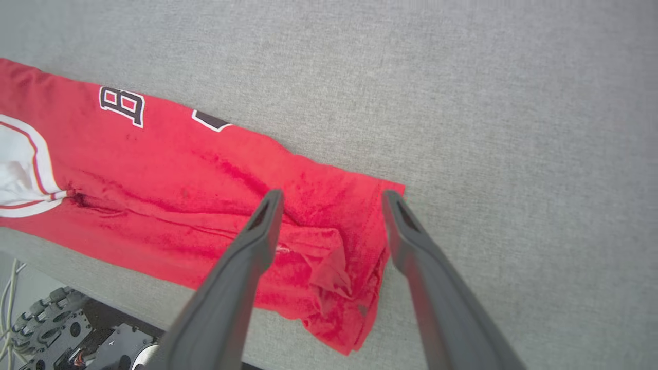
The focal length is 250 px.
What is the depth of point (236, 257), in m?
0.074
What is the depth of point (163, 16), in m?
0.256
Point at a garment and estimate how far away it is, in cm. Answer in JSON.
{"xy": [138, 179], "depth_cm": 21.1}
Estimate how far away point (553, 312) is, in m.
0.161
